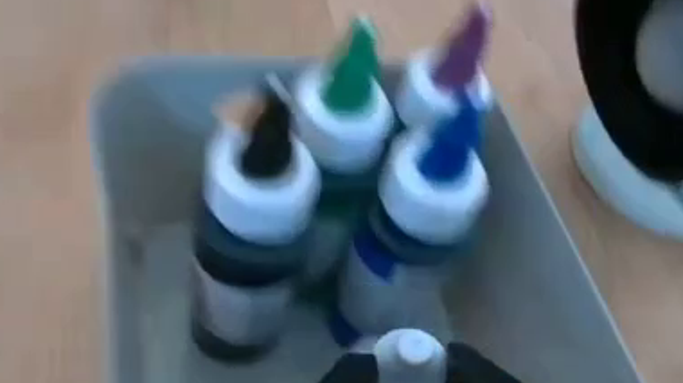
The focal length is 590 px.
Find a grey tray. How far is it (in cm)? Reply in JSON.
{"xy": [522, 308], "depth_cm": 20.4}
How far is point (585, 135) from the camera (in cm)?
32.5
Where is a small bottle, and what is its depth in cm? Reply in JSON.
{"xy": [263, 180], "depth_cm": 14.5}
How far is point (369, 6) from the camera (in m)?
0.364
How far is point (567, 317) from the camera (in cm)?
18.3
